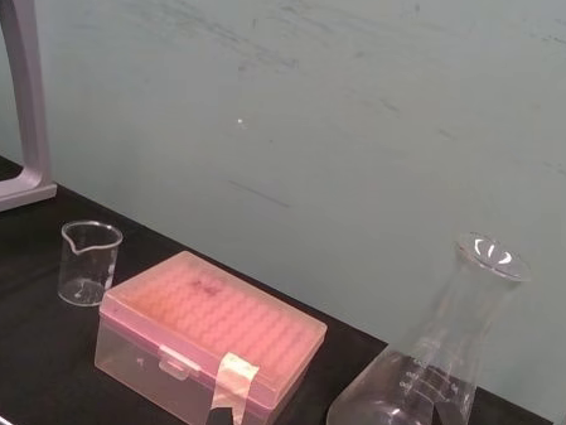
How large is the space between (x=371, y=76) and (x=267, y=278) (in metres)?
0.322

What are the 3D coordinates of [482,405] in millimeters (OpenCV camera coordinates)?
(157, 152, 374)

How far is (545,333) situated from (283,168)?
0.405 meters

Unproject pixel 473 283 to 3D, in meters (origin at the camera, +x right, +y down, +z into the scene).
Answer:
(0.095, 0.035, 0.242)

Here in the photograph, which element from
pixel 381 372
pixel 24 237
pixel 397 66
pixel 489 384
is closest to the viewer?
pixel 381 372

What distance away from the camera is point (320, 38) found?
62.5 cm

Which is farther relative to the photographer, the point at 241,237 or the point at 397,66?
the point at 241,237

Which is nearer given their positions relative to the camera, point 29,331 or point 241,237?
point 29,331

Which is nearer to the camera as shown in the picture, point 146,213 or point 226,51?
point 226,51

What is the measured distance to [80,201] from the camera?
47.9 centimetres

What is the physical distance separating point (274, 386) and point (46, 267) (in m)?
0.215

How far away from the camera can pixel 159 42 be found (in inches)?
27.76

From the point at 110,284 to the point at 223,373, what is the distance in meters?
0.140

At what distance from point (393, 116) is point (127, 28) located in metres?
0.391

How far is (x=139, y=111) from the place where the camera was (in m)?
0.747

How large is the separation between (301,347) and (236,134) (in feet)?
1.485

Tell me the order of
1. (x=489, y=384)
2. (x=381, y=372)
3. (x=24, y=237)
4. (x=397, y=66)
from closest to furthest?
(x=381, y=372), (x=24, y=237), (x=397, y=66), (x=489, y=384)

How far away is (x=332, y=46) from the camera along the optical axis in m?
0.622

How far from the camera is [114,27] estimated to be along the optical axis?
72.5 centimetres

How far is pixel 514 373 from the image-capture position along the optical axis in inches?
25.16

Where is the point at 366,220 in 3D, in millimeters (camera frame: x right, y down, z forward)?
(112, 11, 662)

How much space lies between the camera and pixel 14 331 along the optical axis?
309mm

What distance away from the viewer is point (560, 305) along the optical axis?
1.952 ft
